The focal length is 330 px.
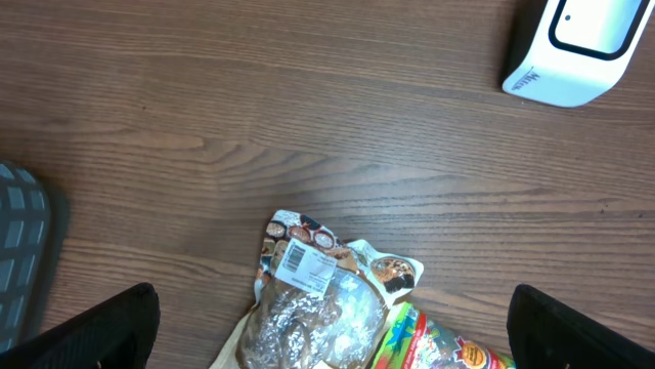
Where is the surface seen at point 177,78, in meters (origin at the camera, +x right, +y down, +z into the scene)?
(-0.164, -0.116, 0.357)

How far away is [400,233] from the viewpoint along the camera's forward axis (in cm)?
34.6

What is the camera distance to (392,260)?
12.39 inches

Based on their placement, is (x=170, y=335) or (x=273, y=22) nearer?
(x=170, y=335)

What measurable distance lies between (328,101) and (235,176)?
12.6 cm

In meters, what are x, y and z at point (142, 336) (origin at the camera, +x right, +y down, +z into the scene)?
(-0.049, 0.040, 0.087)

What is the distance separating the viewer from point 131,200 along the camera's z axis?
1.131 ft

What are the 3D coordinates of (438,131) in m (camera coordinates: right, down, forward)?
(0.117, -0.058, 0.356)

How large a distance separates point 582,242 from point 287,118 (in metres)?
0.34

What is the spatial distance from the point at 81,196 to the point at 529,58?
18.33 inches

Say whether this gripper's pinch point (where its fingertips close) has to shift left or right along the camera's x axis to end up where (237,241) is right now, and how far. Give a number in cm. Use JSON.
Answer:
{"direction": "left", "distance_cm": 9.3}

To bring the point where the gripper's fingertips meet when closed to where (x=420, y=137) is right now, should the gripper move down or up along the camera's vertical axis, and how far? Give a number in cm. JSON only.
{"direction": "up", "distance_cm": 8.5}

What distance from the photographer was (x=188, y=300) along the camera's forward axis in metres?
0.34

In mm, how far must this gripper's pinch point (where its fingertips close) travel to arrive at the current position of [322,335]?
234

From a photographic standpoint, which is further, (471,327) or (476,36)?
(476,36)

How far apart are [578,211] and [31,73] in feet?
1.99

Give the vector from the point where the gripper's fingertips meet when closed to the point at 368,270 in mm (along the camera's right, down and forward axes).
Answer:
(38, 45, 217)

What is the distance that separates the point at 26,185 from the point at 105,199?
0.07 meters

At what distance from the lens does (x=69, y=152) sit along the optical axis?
348 millimetres

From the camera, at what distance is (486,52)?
1.195 ft

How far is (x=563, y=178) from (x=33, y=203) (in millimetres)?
514

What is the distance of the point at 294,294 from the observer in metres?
0.30

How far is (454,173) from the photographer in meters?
0.35

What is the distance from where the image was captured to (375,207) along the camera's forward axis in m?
0.35
